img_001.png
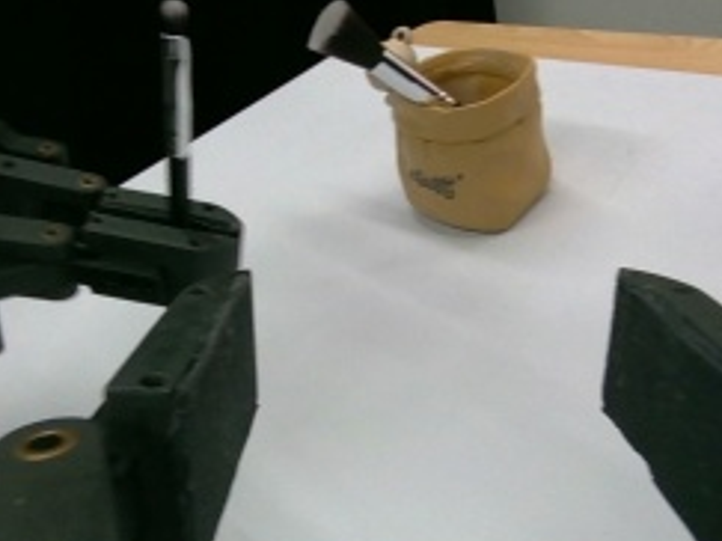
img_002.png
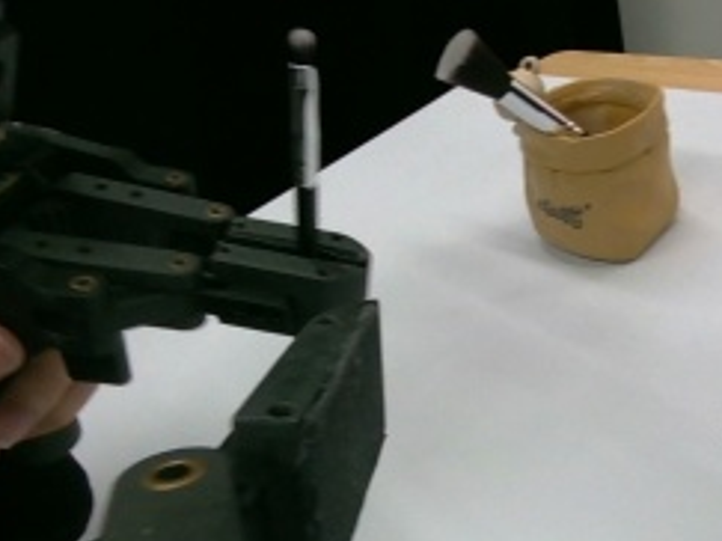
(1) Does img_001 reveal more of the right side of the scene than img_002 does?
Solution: yes
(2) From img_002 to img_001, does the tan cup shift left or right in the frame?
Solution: left
